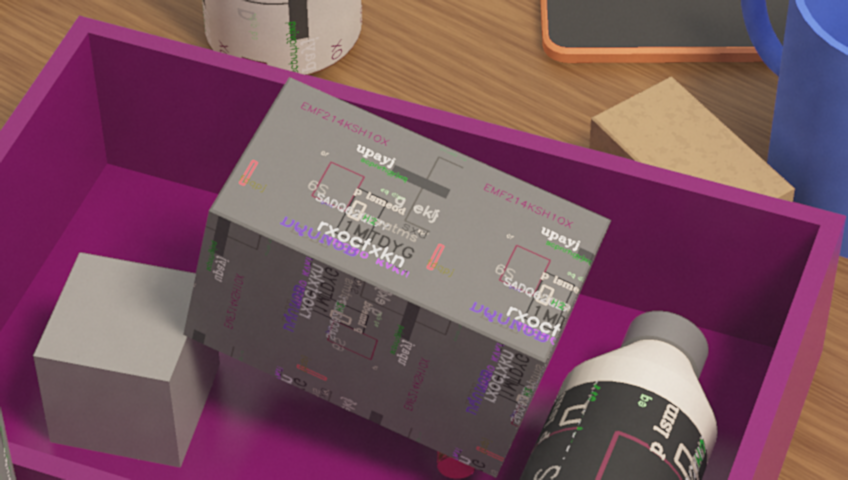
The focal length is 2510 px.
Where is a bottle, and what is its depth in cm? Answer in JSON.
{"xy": [632, 410], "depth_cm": 84.2}
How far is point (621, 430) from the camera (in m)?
0.835
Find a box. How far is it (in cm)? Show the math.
Position in the image: (390, 275)
Edges: (218, 196), (554, 349)
Apparent span = sqrt((554 - 218)^2 + (349 - 196)^2) = 369 px
True span: about 12.1 cm
Distance = focal length * true span / apparent span = 2510 * 12.1 / 369 = 82.3 cm
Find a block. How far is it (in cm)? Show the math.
Position in the image: (124, 362)
Edges: (108, 452), (145, 265)
Apparent span = sqrt((145 - 108)^2 + (452 - 265)^2) = 191 px
True span: about 6.9 cm
Distance = focal length * true span / apparent span = 2510 * 6.9 / 191 = 90.7 cm
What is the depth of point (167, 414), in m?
0.881
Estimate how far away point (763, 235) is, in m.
0.897
